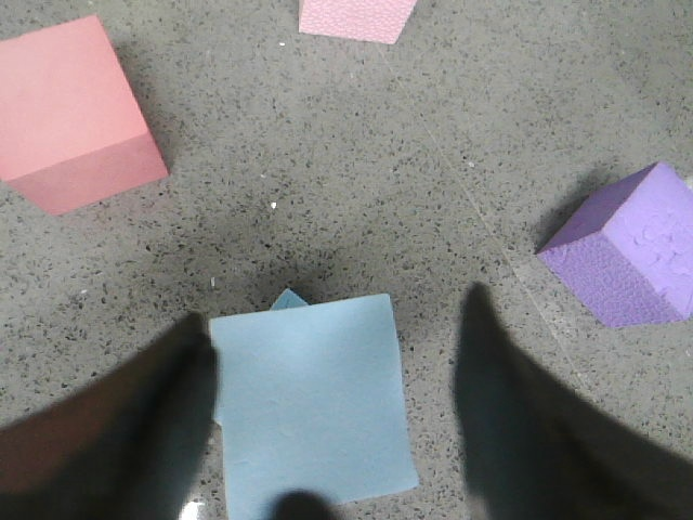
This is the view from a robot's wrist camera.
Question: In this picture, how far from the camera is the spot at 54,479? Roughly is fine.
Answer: Its depth is about 0.06 m.

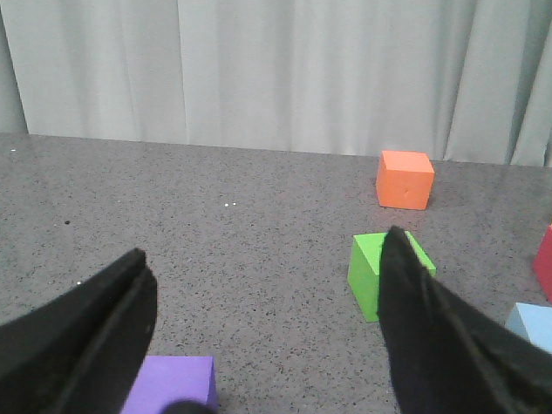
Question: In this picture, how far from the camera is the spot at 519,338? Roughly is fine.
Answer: Its depth is about 0.08 m.

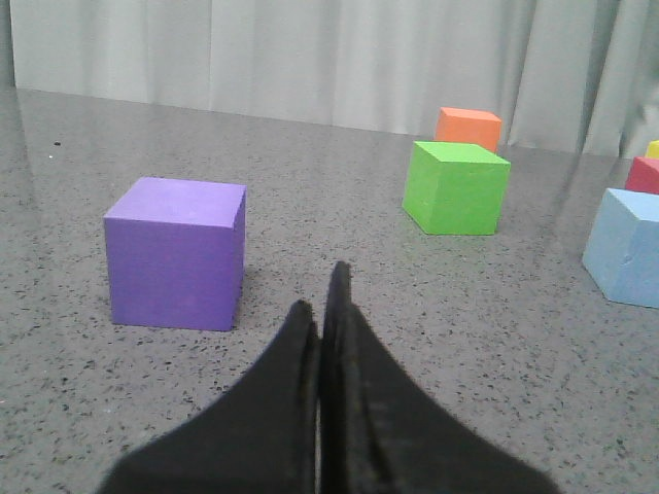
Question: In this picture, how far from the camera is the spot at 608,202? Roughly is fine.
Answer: Its depth is about 0.36 m.

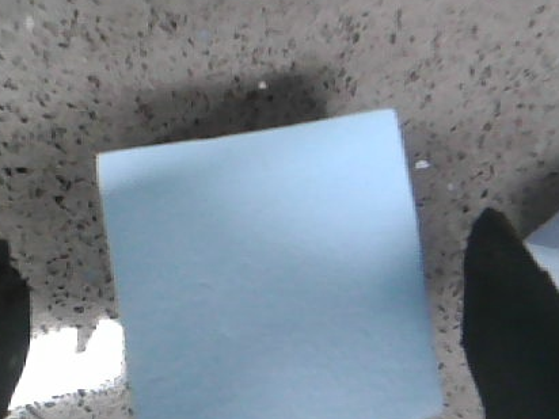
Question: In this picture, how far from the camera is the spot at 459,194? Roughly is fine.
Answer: Its depth is about 0.19 m.

